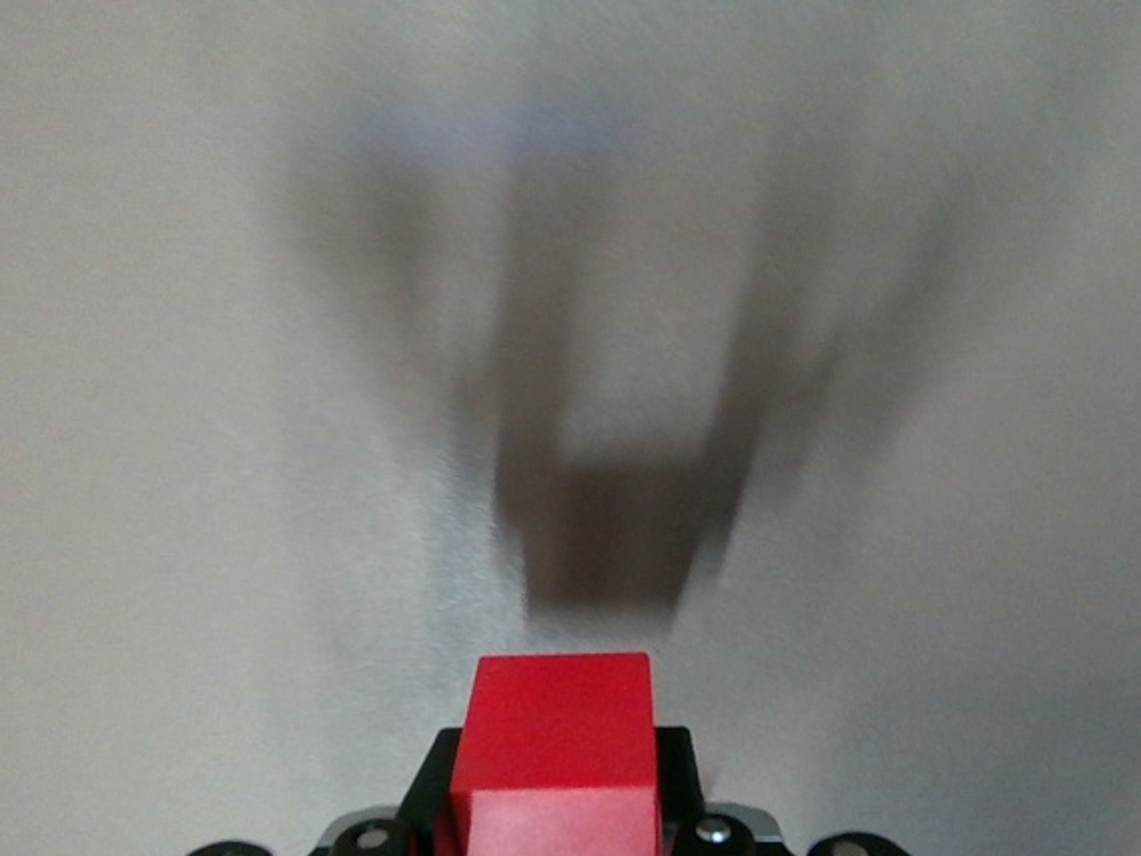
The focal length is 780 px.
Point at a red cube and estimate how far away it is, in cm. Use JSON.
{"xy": [554, 790], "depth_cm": 13.0}
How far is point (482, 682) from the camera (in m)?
0.153
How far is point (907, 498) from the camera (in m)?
0.175
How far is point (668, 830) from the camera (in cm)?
12.4
